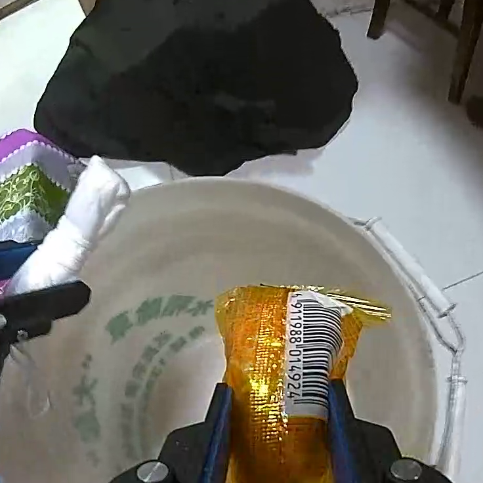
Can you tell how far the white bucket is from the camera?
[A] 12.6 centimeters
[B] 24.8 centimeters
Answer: B
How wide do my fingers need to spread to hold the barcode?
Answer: 1.6 centimeters.
